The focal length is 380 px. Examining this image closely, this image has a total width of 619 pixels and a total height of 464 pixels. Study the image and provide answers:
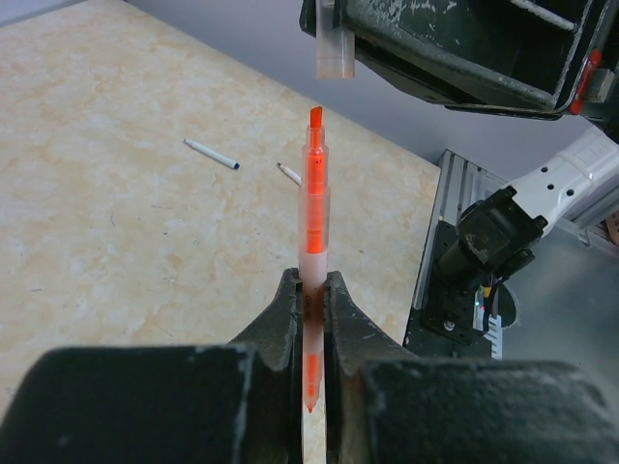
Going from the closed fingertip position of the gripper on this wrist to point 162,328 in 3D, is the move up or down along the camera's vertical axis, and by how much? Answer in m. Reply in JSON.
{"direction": "down", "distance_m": 0.074}

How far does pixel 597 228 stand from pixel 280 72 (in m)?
0.697

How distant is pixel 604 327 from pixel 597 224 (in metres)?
0.233

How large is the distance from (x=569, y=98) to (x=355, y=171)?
50.0 cm

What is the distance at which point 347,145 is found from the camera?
2.138 feet

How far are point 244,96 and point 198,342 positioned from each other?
43.4 centimetres

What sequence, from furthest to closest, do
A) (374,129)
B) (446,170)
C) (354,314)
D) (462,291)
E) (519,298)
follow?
(374,129), (446,170), (519,298), (462,291), (354,314)

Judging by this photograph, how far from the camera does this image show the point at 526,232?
40.6 centimetres

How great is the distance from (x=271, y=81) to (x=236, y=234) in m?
0.364

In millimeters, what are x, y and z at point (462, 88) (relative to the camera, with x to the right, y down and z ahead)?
(45, -43, 113)

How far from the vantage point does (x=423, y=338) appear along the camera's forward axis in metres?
0.457

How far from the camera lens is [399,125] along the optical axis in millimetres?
734

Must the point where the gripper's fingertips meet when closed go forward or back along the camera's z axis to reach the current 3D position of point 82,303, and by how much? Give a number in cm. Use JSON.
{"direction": "forward", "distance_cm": 20.8}

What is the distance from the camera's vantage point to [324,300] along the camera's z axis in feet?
0.358

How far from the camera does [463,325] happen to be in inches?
18.95

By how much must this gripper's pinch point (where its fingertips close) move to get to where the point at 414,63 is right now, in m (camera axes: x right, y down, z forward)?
(0.026, -0.065, -0.048)

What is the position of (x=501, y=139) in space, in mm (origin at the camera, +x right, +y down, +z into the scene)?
(346, -172, 694)

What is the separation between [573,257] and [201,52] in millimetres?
758

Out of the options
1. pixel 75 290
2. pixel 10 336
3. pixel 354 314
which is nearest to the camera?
pixel 354 314

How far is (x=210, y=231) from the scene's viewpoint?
0.454m

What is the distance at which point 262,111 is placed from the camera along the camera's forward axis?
2.071ft

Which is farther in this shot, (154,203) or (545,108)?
(154,203)

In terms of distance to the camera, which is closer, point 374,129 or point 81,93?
point 81,93

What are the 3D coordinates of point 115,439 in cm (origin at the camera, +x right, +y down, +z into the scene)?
(-1.6, 1.7, 3.0)

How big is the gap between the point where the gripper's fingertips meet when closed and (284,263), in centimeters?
31.4

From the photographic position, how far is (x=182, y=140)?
1.740 ft

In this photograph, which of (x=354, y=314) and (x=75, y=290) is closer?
(x=354, y=314)
